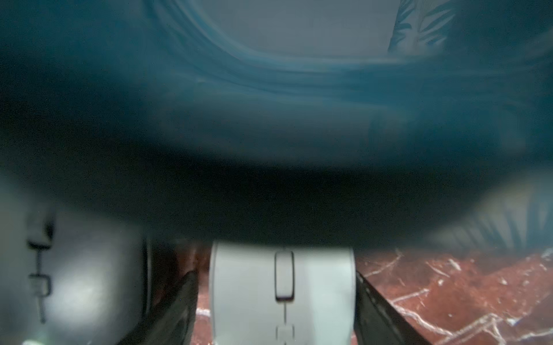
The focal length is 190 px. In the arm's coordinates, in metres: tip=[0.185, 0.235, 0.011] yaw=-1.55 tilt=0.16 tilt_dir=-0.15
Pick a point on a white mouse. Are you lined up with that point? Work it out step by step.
White mouse: at (281, 292)
Going straight down, the gripper lands at: (273, 281)
Error right in the image ≈ 0.001 m
Error up in the image ≈ 0.017 m (measured in the arm's xy plane; from this camera angle, the point appears below the landing spot)
Image right, in the arm's axes = (cos(yaw), sin(yaw)) = (cos(-1.55), sin(-1.55)) = (0.021, -1.000)
Image up, in the arm's axes = (-sin(yaw), cos(yaw)) = (1.000, 0.021)
Move = error right × image right + error up × image up = 0.001 × (0.021, -1.000) + 0.017 × (1.000, 0.021) = (0.017, -0.001) m
New position = tip + move = (0.185, 0.235) + (0.017, -0.001) = (0.202, 0.234) m
Length of the move = √(0.017² + (-0.001)²) = 0.017 m
Lined up (within 0.02 m)? 0.017 < 0.02, so yes
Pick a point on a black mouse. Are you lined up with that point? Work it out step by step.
Black mouse: at (89, 284)
Going straight down, the gripper lands at: (273, 281)
Error right in the image ≈ -0.062 m
Error up in the image ≈ 0.024 m
Image right, in the arm's axes = (cos(yaw), sin(yaw)) = (cos(-1.55), sin(-1.55)) = (0.021, -1.000)
Image up, in the arm's axes = (-sin(yaw), cos(yaw)) = (1.000, 0.021)
Move = error right × image right + error up × image up = -0.062 × (0.021, -1.000) + 0.024 × (1.000, 0.021) = (0.023, 0.063) m
New position = tip + move = (0.185, 0.235) + (0.023, 0.063) = (0.208, 0.298) m
Length of the move = √(0.023² + 0.063²) = 0.067 m
Lined up (within 0.02 m)? 0.067 ≥ 0.02, so no
